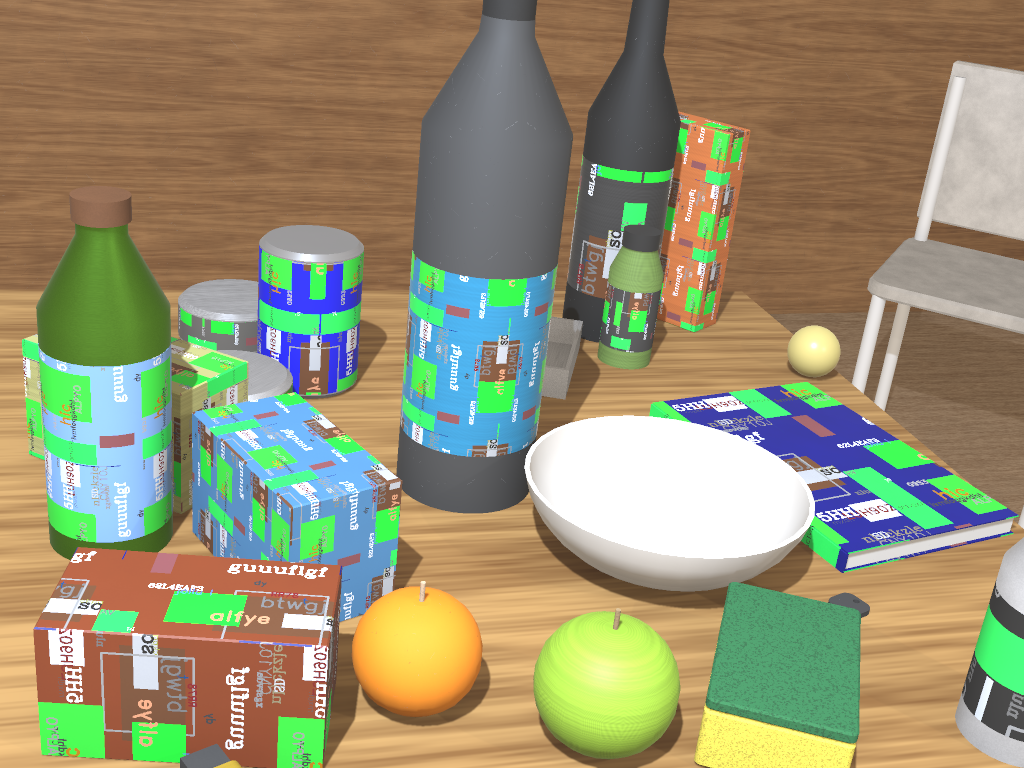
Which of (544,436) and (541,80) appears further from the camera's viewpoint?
(544,436)

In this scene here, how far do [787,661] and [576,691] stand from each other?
0.376 feet

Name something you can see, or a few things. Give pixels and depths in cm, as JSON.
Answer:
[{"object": "bottle", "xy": [632, 300], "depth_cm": 99.1}, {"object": "can", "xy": [220, 314], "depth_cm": 94.3}]

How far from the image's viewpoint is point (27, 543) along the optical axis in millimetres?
699

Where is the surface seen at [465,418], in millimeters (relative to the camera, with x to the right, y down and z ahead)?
(-28, 21, 751)

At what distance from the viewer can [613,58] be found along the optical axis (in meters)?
3.140

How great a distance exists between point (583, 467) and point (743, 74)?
8.764 ft

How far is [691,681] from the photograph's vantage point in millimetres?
646

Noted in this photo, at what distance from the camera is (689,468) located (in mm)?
811

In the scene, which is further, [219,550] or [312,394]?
[312,394]

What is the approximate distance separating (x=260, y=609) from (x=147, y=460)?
16.2 centimetres

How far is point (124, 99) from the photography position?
111.75 inches

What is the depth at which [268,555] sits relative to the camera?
0.643 metres

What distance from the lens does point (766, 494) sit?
2.555 ft

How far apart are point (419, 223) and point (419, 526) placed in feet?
0.599

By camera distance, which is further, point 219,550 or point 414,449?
point 414,449

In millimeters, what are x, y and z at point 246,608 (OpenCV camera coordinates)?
(-117, 99, 549)

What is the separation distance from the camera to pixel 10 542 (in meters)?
0.698
